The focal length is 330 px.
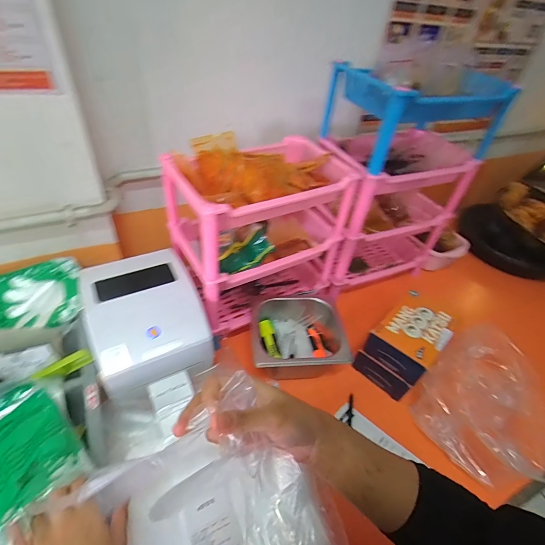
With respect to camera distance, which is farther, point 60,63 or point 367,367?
point 367,367

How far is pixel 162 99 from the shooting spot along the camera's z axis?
662mm

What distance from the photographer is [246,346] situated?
0.661 meters

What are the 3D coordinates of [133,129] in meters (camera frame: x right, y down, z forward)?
(-0.282, -0.290, 0.662)

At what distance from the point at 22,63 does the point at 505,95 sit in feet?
2.569

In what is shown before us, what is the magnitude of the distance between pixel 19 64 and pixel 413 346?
73.4 centimetres

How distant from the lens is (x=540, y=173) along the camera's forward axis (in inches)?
40.82

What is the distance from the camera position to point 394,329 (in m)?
0.604

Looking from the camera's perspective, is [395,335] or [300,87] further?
[300,87]

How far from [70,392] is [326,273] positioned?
527 millimetres

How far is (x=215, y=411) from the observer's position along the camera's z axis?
0.274 meters

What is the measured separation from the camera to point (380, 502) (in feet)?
1.075

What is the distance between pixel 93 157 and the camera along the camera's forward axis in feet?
1.849

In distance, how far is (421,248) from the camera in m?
0.877

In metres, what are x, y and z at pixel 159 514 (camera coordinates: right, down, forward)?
(-0.152, 0.325, 0.437)

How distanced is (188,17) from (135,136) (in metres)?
0.243

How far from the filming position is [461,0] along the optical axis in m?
0.733

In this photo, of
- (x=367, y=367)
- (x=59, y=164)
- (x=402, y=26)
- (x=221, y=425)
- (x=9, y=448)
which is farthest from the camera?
(x=402, y=26)

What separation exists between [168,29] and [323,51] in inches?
12.81

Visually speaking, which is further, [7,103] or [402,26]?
[402,26]

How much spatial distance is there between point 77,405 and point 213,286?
268 millimetres

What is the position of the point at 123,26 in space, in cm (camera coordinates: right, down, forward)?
(-26.3, -43.4, 57.4)

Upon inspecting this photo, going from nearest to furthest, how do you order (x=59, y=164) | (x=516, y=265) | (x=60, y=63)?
(x=60, y=63), (x=59, y=164), (x=516, y=265)
